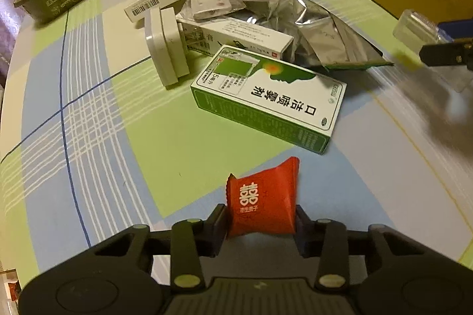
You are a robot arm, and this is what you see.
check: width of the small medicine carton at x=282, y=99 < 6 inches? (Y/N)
Y
